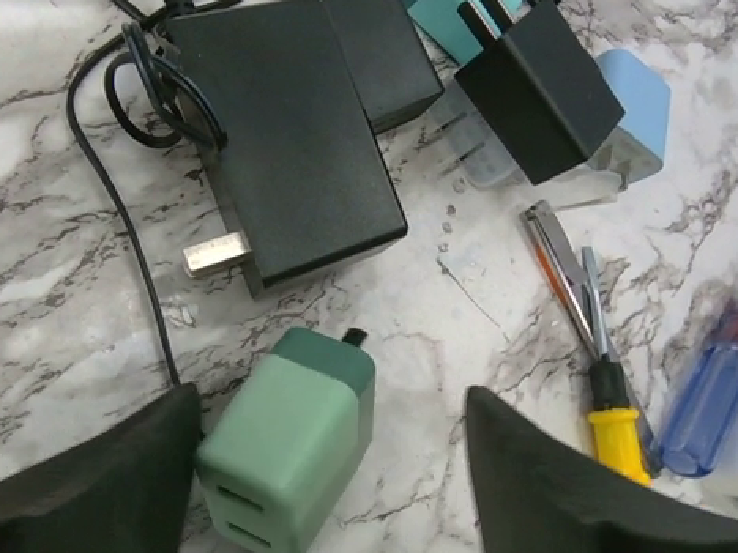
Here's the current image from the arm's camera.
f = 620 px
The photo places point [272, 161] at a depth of 16.1 centimeters.
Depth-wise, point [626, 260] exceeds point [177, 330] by 11.8 centimeters.
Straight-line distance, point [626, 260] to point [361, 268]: 14.6 centimeters.
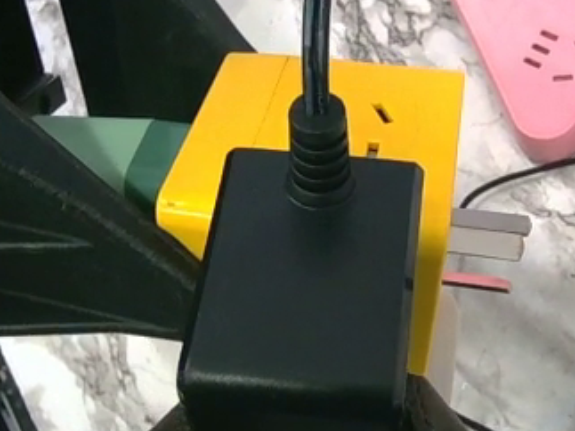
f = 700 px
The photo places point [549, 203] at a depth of 29.4 centimeters.
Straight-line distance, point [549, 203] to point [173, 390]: 22.0 centimeters.
